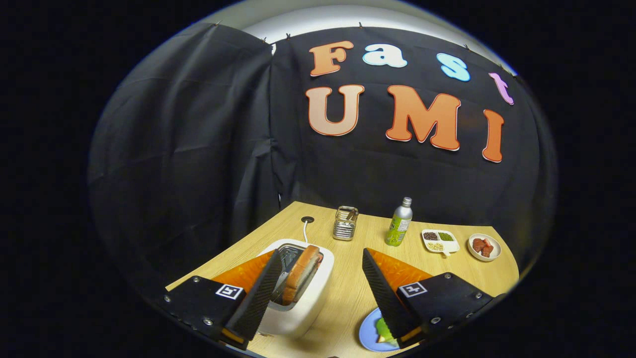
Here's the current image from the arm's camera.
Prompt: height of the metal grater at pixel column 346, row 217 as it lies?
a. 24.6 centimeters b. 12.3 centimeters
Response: b

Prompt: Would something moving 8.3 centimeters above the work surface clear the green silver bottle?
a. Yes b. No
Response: b

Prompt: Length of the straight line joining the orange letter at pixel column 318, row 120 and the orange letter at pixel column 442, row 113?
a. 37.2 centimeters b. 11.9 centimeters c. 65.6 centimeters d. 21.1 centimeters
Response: c

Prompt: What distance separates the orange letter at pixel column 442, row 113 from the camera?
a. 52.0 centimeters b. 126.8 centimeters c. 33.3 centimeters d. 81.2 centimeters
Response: a

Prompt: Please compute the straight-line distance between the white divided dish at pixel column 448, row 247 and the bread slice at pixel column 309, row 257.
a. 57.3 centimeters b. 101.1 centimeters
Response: a

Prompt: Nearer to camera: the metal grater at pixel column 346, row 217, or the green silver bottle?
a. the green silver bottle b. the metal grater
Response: a

